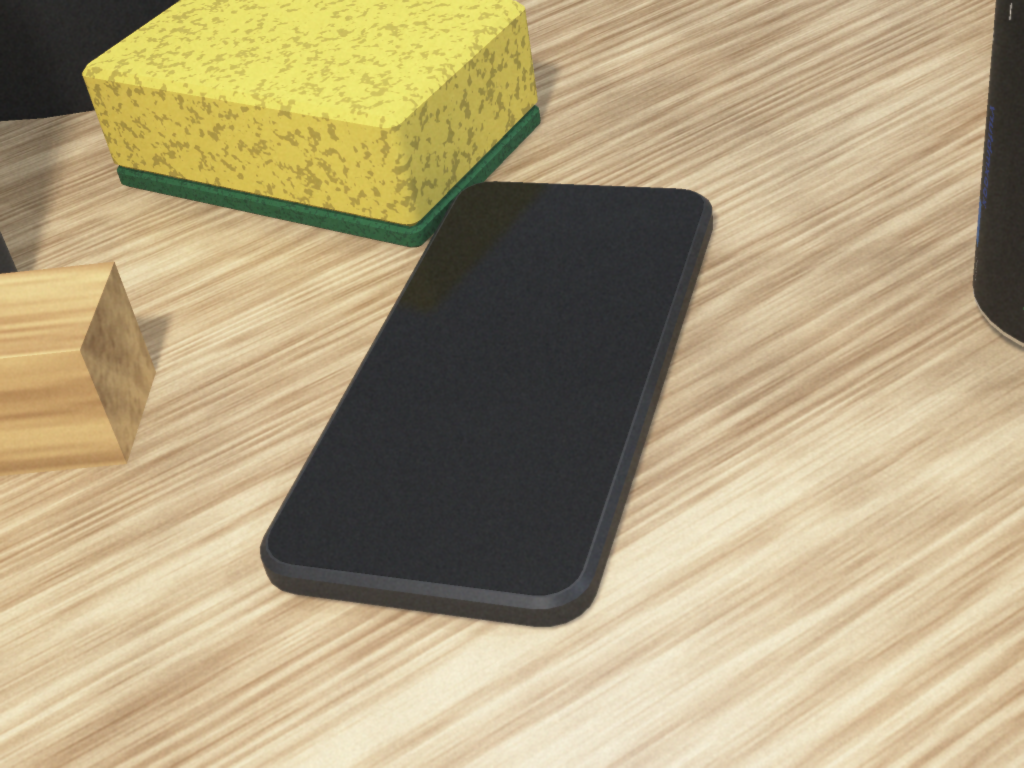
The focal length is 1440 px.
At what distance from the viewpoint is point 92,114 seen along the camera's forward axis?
0.46 metres

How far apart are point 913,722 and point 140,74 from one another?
0.26m

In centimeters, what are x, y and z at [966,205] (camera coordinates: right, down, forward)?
(11.2, -4.4, 35.7)

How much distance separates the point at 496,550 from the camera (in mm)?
276

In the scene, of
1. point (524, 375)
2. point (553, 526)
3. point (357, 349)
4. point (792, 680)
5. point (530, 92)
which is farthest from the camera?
point (530, 92)

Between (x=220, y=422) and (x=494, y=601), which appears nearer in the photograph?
(x=494, y=601)

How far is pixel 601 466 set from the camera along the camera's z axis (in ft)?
0.95

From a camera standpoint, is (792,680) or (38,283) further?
(38,283)

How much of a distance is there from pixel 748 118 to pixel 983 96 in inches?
2.51

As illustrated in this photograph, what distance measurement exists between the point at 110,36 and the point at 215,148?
0.09 metres

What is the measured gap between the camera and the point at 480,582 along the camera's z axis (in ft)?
0.89

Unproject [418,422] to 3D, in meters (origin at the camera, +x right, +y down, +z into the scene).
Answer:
(-0.020, 0.008, 0.308)

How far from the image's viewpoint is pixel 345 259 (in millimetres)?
376

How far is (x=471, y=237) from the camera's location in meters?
0.36

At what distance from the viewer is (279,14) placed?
40.7cm

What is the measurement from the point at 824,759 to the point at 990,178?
0.13 metres

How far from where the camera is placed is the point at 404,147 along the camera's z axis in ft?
1.17
